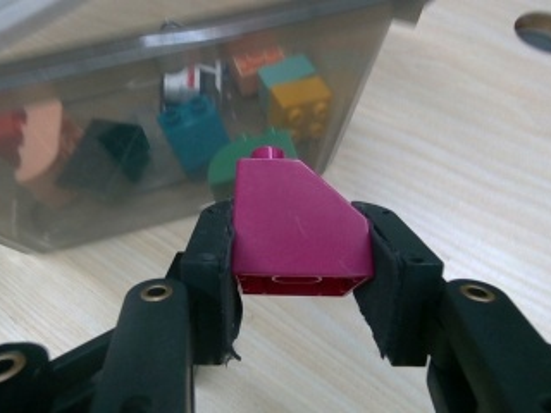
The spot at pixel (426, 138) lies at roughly 24 cm from the camera.
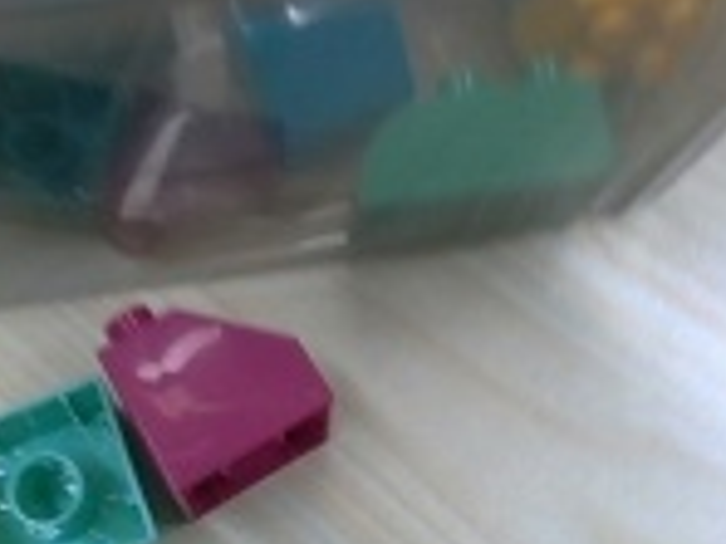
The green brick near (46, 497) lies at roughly 19 cm from the camera.
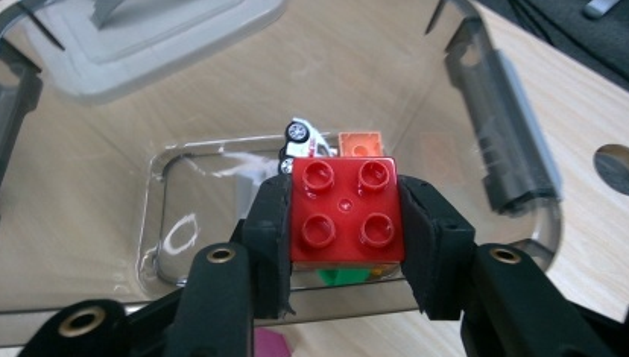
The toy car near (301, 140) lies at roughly 22 cm from the camera.
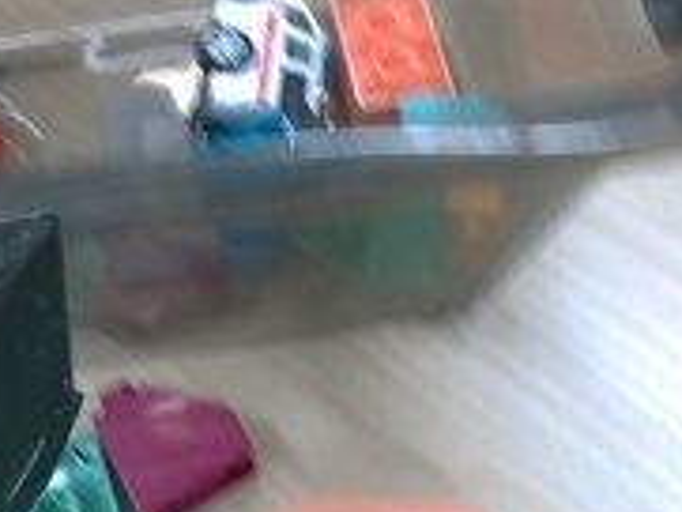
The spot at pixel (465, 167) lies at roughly 13 cm from the camera.
